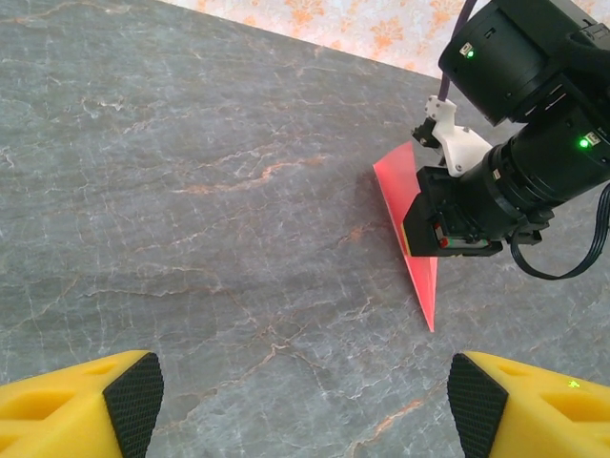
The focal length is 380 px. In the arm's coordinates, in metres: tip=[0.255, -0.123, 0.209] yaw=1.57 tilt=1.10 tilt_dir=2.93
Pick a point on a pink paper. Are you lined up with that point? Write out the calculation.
Pink paper: pixel (396, 172)
Going straight down, the gripper lands at: (196, 443)
Error right in the image ≈ 0.172 m
Error up in the image ≈ 0.267 m
Image right, in the arm's axes = (cos(yaw), sin(yaw)) = (cos(1.57), sin(1.57)) = (0.001, 1.000)
Image up, in the arm's axes = (-sin(yaw), cos(yaw)) = (-1.000, 0.001)
Move = error right * image right + error up * image up = 0.172 * (0.001, 1.000) + 0.267 * (-1.000, 0.001) = (-0.267, 0.172) m
Goal = tip + move = (0.255, -0.123) + (-0.267, 0.172) = (-0.012, 0.049) m
Distance to move = sqrt((-0.267)^2 + 0.172^2) = 0.318 m
Lined up (within 0.02 m)? 0.318 >= 0.02, so no
